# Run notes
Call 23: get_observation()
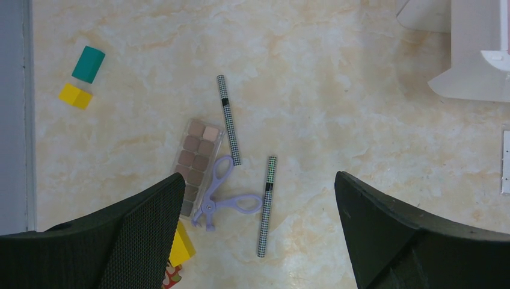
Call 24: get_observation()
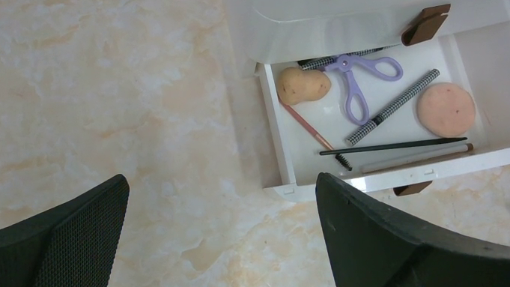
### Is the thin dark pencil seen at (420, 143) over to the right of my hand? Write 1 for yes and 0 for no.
1

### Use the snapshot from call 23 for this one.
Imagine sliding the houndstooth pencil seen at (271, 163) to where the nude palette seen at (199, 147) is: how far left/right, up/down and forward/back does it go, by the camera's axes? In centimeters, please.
left by 9.8 cm, then up by 2.0 cm, then forward by 1.2 cm

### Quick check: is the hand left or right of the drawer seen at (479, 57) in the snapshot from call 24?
left

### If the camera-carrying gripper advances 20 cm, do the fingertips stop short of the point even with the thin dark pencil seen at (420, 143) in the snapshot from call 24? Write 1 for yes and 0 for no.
0

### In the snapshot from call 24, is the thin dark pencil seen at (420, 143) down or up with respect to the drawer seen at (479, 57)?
down

